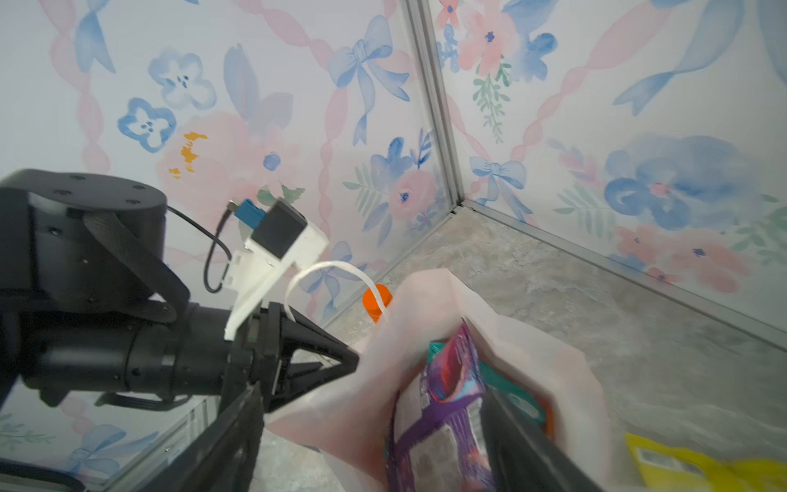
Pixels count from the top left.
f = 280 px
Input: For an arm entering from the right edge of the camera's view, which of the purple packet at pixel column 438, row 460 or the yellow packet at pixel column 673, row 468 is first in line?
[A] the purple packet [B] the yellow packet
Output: B
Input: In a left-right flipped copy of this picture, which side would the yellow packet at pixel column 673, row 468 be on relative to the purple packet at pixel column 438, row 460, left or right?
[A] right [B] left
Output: B
